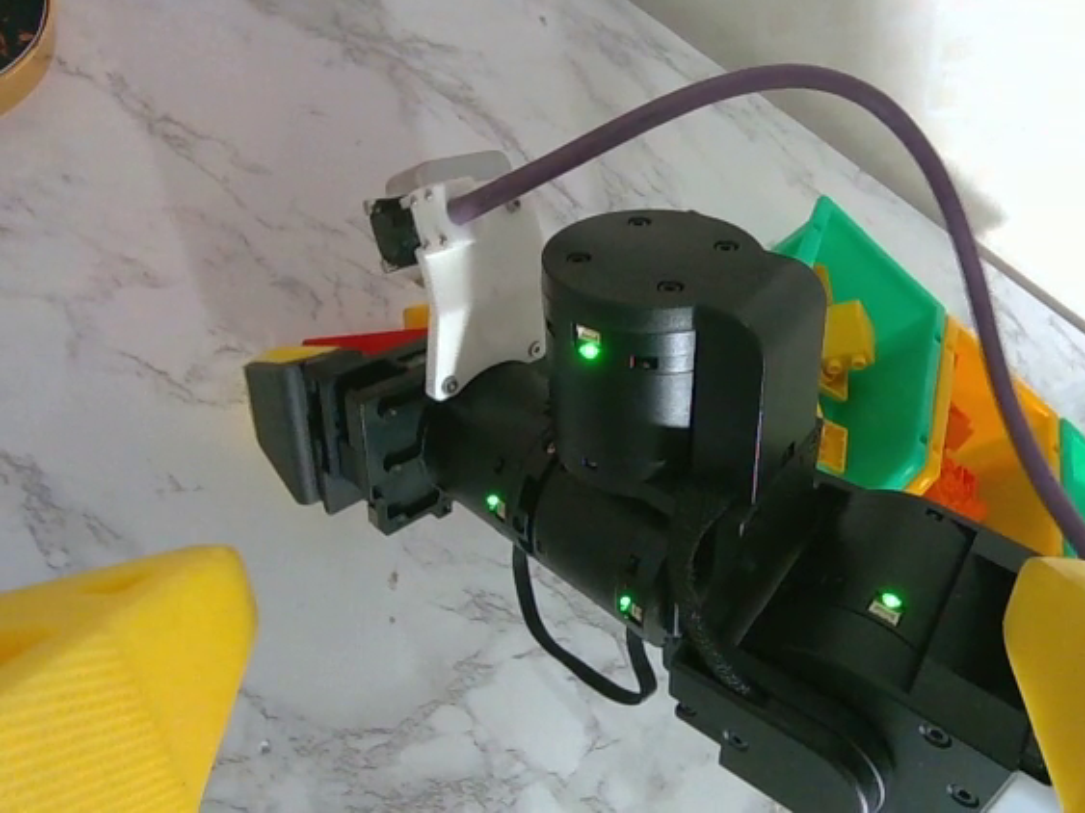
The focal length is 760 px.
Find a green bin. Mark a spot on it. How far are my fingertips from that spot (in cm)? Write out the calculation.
Where the fingertips would meet: pixel (621, 582), depth ≈ 9.5 cm
Green bin: pixel (889, 409), depth ≈ 46.8 cm
Forward = object depth - fingertip depth = 46.8 - 9.5 = 37.3 cm
Right of the fingertips ≈ 17.0 cm
Down from the fingertips ≈ 0.9 cm
Distance = √(forward² + right² + down²) = √(37.3² + 17.0² + 0.9²) = 41.0 cm
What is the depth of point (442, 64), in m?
0.462
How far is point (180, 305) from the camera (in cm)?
31.7
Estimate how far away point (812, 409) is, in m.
0.199
